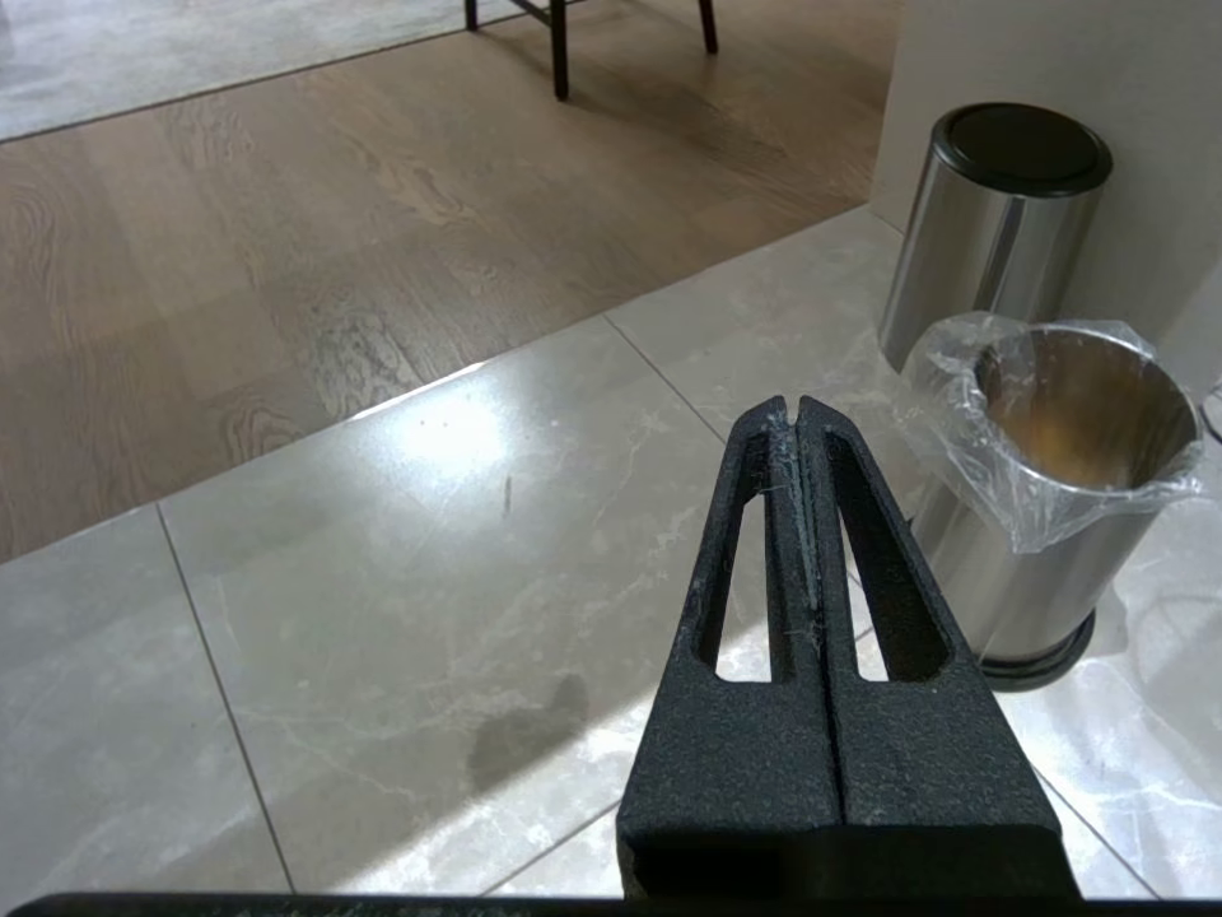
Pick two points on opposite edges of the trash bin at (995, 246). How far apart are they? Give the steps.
Real size ≈ 19.5 cm
Endpoints: (908, 222), (1069, 267)
Size in the image = sqrt((1069 - 908)^2 + (267 - 222)^2) = 167 px
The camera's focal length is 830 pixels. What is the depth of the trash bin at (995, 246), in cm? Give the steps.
Distance from the camera = focal length * real size / size in the image = 830 * 19.5 / 167 = 96.9 cm
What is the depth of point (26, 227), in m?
1.34
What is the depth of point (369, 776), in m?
0.76
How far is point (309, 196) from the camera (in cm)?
141.0
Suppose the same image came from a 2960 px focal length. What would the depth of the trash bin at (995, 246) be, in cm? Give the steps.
Distance from the camera = focal length * real size / size in the image = 2960 * 19.5 / 167 = 345.6 cm
